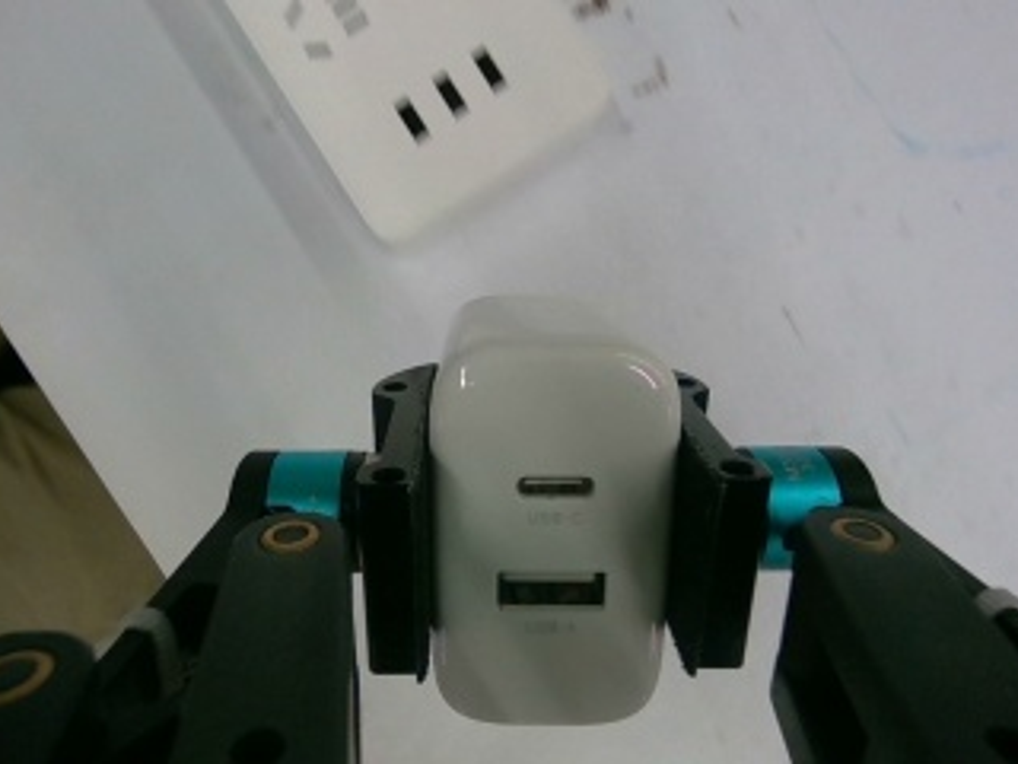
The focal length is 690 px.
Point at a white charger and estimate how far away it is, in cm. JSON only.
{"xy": [558, 402], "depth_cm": 8.4}
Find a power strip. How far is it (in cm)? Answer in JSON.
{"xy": [440, 87], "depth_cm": 20.9}
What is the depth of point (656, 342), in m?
0.237
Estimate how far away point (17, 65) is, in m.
0.242
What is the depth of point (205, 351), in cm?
24.5
